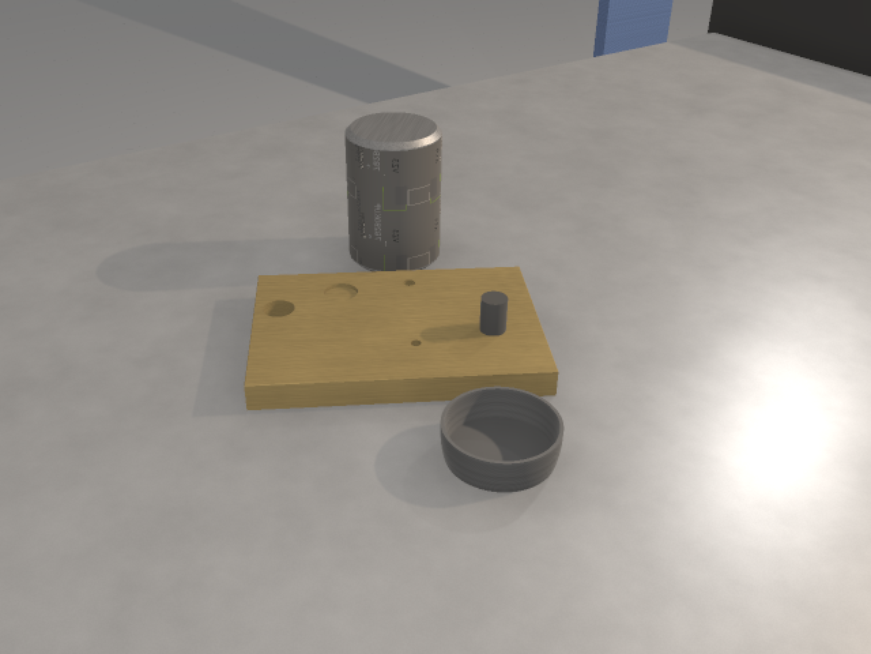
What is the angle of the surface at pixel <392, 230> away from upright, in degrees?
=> 0
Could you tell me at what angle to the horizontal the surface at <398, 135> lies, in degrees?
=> 1
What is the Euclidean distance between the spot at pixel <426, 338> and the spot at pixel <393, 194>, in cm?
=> 13.1
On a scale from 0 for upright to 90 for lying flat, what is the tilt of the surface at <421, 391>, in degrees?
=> 0
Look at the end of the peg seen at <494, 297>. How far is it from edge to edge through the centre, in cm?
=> 1.8
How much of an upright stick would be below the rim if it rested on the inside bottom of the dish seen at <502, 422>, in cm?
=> 2.1
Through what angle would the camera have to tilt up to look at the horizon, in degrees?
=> 32
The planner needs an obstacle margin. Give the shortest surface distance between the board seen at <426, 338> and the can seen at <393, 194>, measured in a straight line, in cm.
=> 2.4
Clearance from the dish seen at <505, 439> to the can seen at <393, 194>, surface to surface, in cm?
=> 18.6
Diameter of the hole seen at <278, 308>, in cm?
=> 2.3
